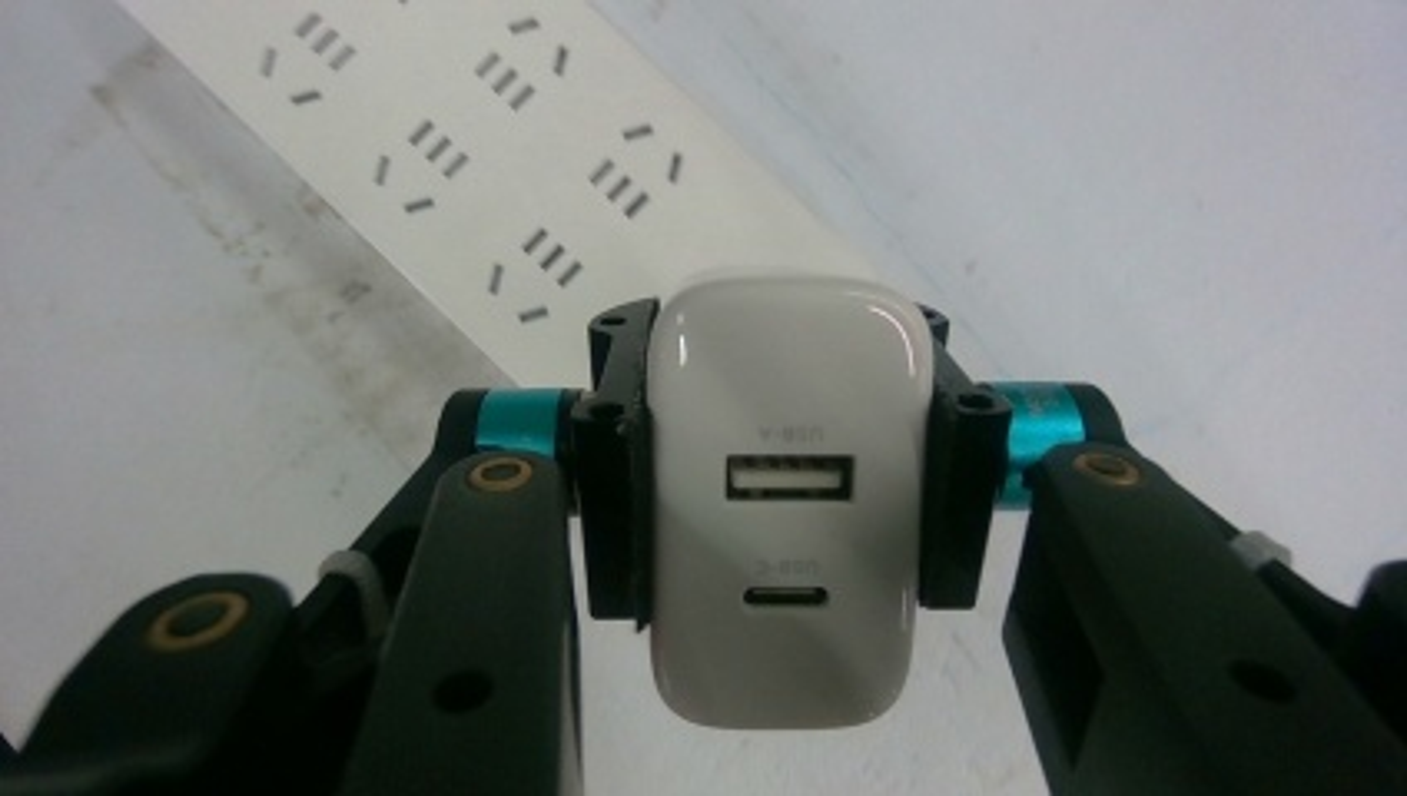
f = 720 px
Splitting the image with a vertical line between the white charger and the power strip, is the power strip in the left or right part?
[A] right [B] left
[B] left
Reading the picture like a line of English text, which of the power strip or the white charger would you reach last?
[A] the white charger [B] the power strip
[A] the white charger
